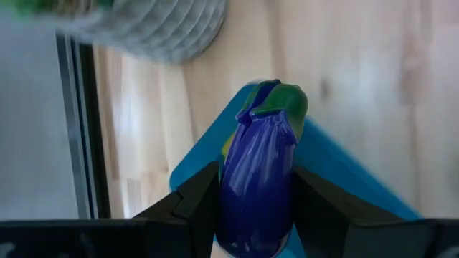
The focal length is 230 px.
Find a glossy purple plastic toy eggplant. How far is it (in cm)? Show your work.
Location: (255, 219)
Edges: (225, 164), (290, 172)
Size in pixels = sqrt((290 - 225)^2 + (172 - 164)^2) = 65 px
Real size: about 2.5 cm
Distance from the camera = focal length * real size / size in pixels = 230 * 2.5 / 65 = 8.8 cm
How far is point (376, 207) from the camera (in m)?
0.064
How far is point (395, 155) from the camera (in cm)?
20.4
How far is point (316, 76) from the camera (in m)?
0.220
